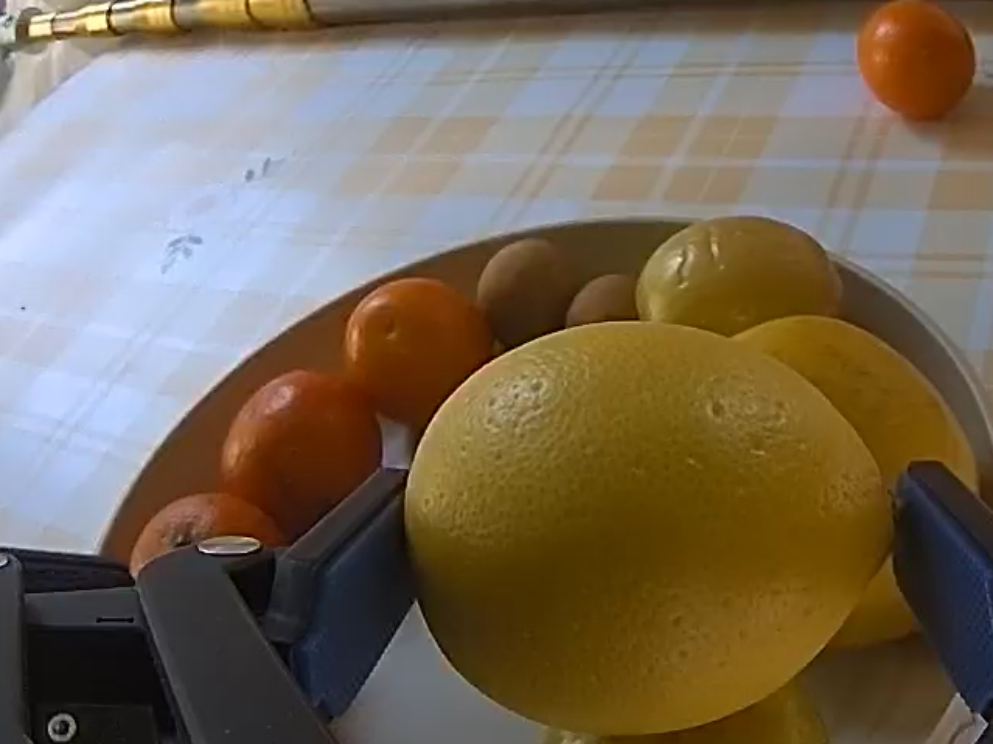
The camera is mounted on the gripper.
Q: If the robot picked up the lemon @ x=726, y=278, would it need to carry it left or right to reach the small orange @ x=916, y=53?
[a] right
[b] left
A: [a] right
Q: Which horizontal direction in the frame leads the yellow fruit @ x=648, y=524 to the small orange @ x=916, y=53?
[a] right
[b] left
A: [a] right
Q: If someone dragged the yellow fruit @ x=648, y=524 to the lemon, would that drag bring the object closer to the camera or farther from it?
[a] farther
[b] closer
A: [a] farther
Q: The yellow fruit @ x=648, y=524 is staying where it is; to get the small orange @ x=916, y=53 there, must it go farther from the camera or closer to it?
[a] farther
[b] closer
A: [b] closer
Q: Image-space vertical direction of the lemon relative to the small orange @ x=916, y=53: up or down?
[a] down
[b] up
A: [a] down
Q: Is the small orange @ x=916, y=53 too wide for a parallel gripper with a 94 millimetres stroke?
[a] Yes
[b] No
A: [b] No
